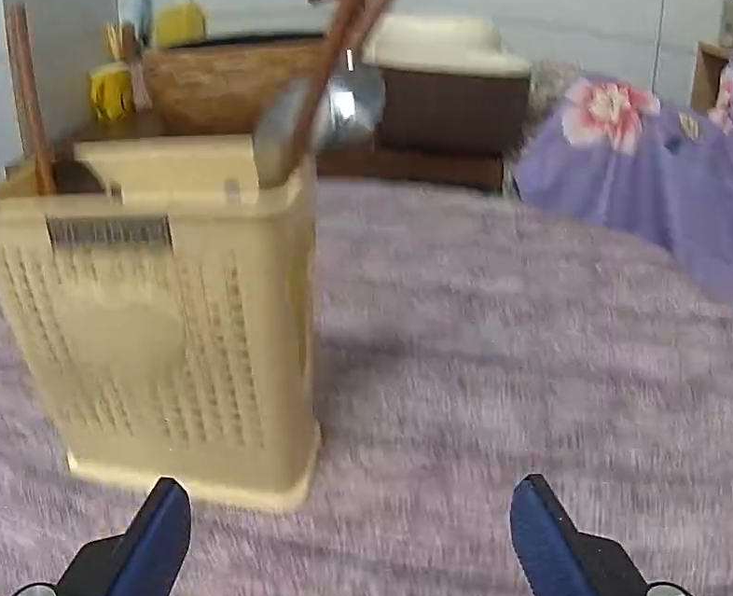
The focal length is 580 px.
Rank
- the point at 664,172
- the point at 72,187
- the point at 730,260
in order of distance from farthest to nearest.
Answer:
1. the point at 730,260
2. the point at 664,172
3. the point at 72,187

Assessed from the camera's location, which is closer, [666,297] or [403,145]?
[666,297]

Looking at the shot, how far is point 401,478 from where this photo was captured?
0.904 ft

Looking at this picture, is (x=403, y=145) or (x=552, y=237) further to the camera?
(x=403, y=145)

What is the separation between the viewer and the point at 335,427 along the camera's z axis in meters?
0.307

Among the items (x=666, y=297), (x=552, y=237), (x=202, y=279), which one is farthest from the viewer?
(x=552, y=237)

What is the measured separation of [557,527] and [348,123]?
0.160m

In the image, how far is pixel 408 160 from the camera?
752 mm

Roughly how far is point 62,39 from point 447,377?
1009 millimetres

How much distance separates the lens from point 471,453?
0.950 ft

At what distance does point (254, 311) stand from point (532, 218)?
414 millimetres

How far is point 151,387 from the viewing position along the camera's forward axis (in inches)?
8.92

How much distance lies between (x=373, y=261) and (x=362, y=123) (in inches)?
10.51

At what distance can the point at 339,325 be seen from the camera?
0.393 metres

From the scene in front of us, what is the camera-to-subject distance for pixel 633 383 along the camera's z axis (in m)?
0.334

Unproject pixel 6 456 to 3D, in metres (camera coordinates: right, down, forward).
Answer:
(-0.207, 0.088, 0.274)

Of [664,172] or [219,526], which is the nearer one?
[219,526]

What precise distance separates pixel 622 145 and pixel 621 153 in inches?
0.41

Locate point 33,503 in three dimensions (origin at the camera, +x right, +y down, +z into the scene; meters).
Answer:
(-0.174, 0.104, 0.248)

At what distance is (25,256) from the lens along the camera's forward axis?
196 millimetres

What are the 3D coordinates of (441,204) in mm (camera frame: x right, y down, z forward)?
(77, -96, 582)

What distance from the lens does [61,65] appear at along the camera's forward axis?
921 mm

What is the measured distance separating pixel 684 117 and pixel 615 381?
560 mm
